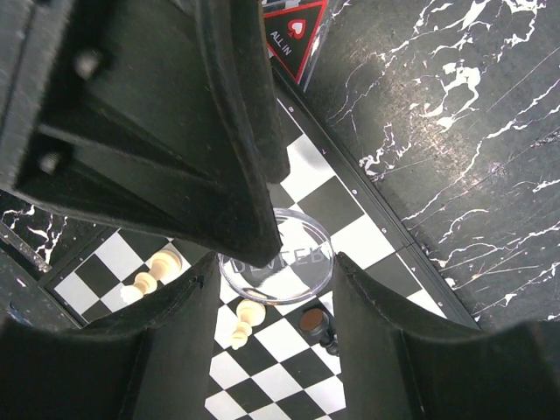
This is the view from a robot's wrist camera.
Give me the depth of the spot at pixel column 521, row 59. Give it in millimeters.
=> 210 millimeters
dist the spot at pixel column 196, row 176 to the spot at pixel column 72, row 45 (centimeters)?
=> 4.1 centimeters
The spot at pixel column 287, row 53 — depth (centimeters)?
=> 22.7 centimeters
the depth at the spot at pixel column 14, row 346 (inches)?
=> 1.4 inches
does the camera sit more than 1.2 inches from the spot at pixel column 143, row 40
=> yes
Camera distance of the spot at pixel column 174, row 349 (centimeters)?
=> 7.6 centimeters
